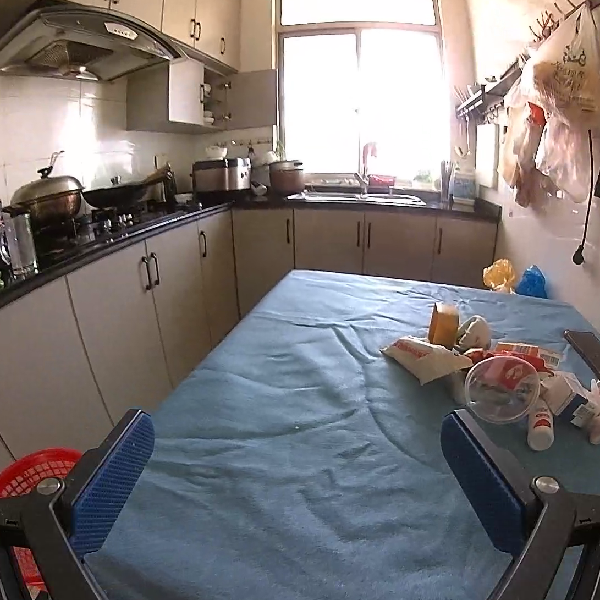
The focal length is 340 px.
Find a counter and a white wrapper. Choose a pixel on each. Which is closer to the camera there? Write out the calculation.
Counter: at (46, 275), depth ≈ 70.0 cm
White wrapper: at (419, 357), depth ≈ 38.7 cm
Comparison: 38.7 < 70.0
Closer to the camera: white wrapper
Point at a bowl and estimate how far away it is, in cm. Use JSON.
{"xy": [501, 390], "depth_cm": 32.0}
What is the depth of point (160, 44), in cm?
97.6
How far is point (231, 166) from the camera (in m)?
1.68
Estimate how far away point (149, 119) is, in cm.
144.6
